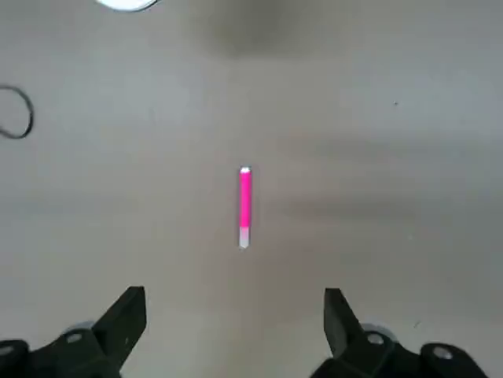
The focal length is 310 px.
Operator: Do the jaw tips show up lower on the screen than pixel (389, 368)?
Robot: No.
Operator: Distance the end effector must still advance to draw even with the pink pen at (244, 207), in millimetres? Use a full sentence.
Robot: In the gripper's forward direction, the gap from the tips to the pink pen at (244, 207) measures 336 millimetres.
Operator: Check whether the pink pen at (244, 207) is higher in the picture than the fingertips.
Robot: Yes.
